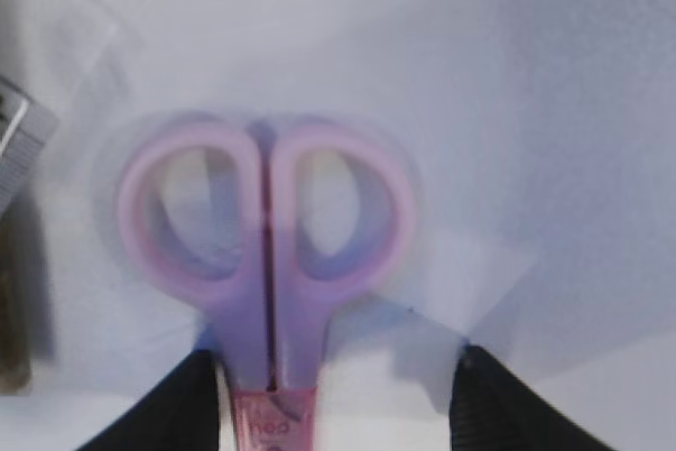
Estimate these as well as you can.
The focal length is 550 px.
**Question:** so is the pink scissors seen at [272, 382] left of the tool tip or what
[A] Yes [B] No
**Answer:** A

